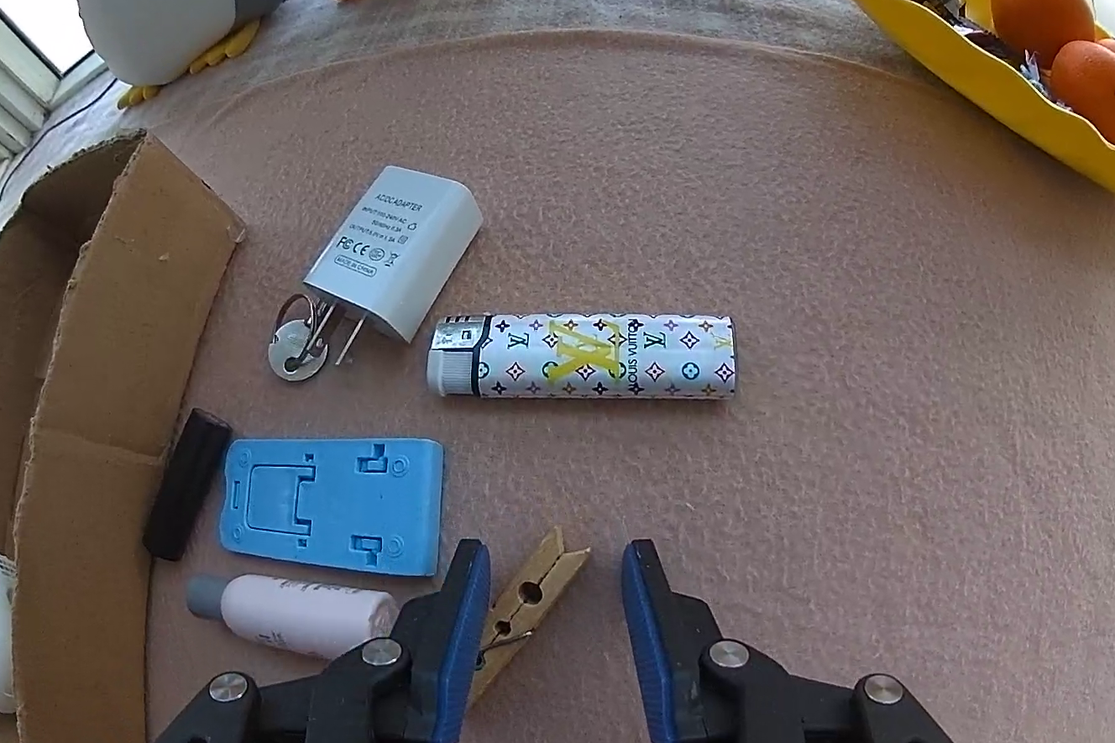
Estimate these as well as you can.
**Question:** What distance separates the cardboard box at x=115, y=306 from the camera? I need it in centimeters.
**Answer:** About 11.5 cm.

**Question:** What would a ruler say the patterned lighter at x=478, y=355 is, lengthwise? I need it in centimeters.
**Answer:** About 8.1 cm.

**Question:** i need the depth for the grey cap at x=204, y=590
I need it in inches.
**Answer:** About 5.0 in.

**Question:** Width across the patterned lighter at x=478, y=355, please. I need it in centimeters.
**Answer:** About 2.2 cm.

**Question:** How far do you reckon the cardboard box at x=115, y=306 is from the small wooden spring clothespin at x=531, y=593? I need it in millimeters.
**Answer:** About 154 mm.

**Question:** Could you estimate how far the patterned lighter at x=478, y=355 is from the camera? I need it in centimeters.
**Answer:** About 13.5 cm.

